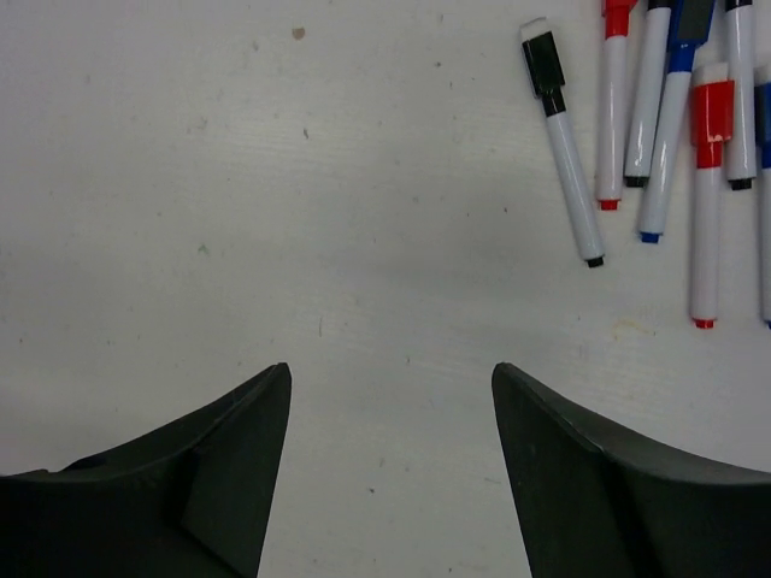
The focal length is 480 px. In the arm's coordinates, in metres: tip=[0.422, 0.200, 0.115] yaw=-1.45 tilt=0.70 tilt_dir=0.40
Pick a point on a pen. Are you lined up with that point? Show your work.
Pen: at (539, 47)
Spot straight below the gripper: (436, 292)
Error right in the picture ≈ 0.044 m
Error up in the picture ≈ 0.112 m
Picture right, in the arm's axes = (cos(yaw), sin(yaw)) = (cos(-1.45), sin(-1.45)) = (0.121, -0.993)
Picture up, in the arm's axes = (-sin(yaw), cos(yaw)) = (0.993, 0.121)
Move = error right × picture right + error up × picture up = 0.044 × (0.121, -0.993) + 0.112 × (0.993, 0.121) = (0.117, -0.030) m
New position = tip + move = (0.422, 0.200) + (0.117, -0.030) = (0.539, 0.170) m
Length of the move = √(0.117² + (-0.030)²) = 0.121 m
Lined up (within 0.02 m)? 0.121 ≥ 0.02, so no
